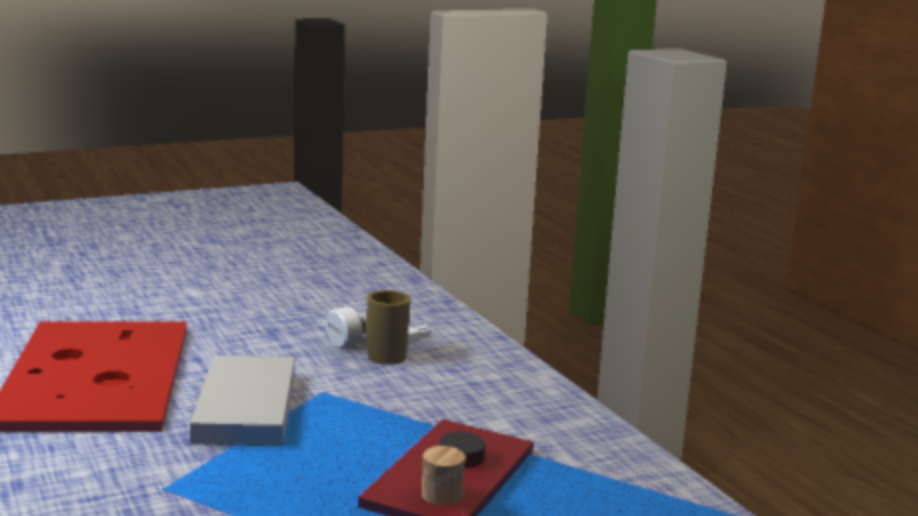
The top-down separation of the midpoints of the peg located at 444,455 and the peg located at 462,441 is 0.06 meters.
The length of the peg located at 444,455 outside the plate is 0.03 meters.
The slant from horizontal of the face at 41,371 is 2 deg.
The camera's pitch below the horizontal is 18 deg.
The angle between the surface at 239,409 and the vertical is 90 deg.
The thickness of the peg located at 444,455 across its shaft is 0.03 meters.
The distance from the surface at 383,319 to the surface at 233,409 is 0.19 meters.
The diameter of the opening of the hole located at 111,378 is 0.03 meters.
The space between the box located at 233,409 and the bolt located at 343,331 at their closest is 0.07 meters.
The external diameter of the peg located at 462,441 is 0.04 meters.
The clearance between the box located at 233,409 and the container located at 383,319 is 0.08 meters.
